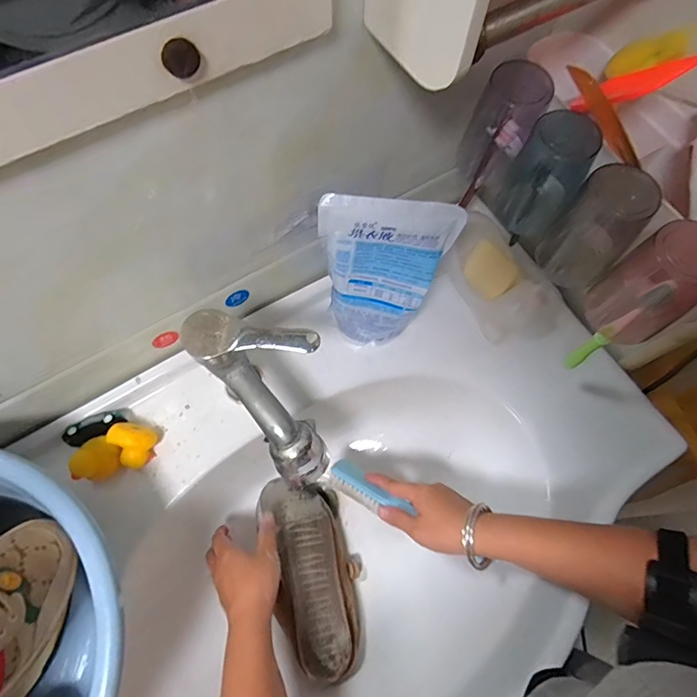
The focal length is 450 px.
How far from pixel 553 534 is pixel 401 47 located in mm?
415

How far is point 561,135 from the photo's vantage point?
0.386 m

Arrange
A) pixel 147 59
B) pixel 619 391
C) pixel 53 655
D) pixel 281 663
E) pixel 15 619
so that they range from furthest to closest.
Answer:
pixel 619 391 > pixel 281 663 > pixel 53 655 > pixel 15 619 > pixel 147 59

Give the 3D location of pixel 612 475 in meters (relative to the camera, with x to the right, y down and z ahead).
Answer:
(0.307, 0.147, 0.523)

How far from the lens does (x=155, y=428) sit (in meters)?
0.516

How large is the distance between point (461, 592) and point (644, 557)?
21.4 centimetres

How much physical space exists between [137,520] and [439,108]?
53.7cm

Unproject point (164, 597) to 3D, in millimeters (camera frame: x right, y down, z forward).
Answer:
(-199, 270, 489)

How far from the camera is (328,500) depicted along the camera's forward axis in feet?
2.074

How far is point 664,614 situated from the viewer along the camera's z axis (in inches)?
13.45

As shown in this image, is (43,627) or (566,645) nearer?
(43,627)

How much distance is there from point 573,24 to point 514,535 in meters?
0.480

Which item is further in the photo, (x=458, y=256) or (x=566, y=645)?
(x=458, y=256)

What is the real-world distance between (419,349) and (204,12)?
0.405 metres

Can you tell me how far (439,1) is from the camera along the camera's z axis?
9.77 inches

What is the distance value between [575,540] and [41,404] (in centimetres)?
53.9

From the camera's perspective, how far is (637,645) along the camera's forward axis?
0.341 metres

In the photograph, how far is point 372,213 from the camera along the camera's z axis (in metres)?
0.401

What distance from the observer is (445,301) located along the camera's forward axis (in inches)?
22.43

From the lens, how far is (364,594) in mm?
559

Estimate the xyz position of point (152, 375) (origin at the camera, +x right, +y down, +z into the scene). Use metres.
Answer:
(-0.231, 0.032, 0.530)

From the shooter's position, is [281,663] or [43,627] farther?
[281,663]

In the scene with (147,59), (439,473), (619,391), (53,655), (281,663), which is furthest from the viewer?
(439,473)
